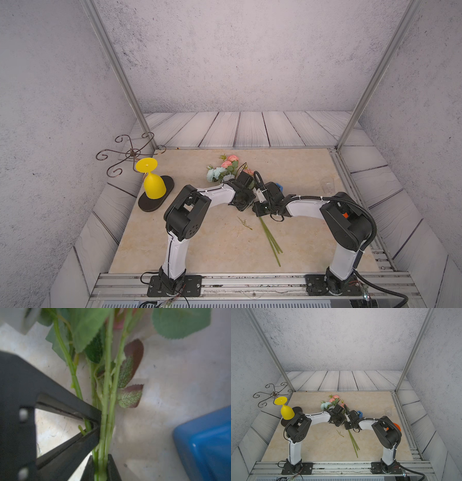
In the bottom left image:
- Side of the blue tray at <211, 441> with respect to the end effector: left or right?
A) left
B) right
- B)
